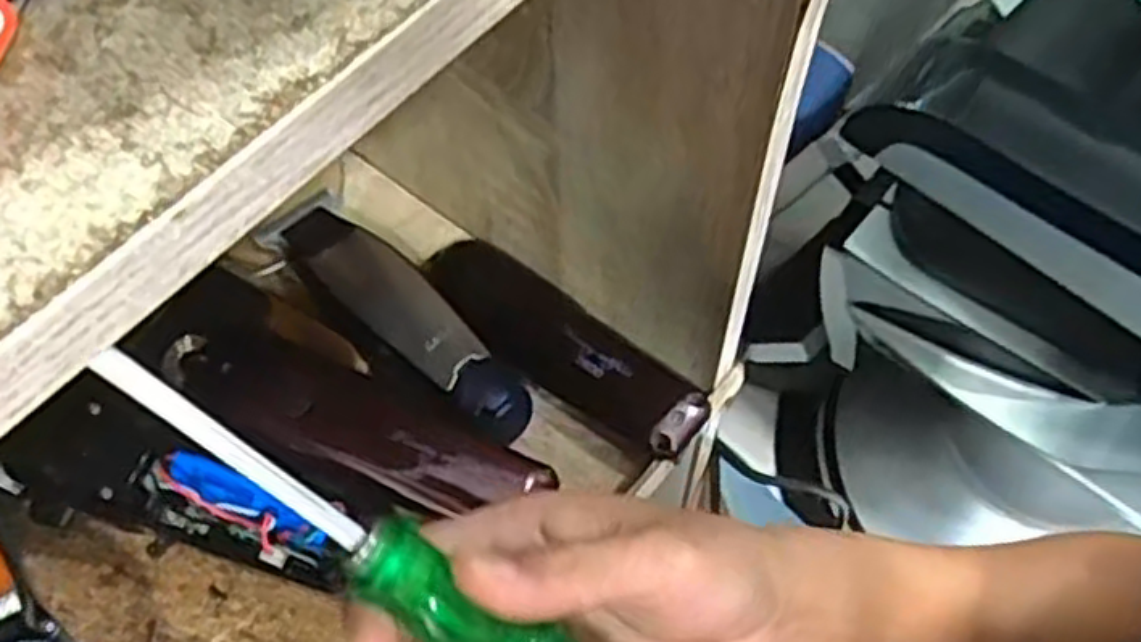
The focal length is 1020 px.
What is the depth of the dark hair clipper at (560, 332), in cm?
43.8
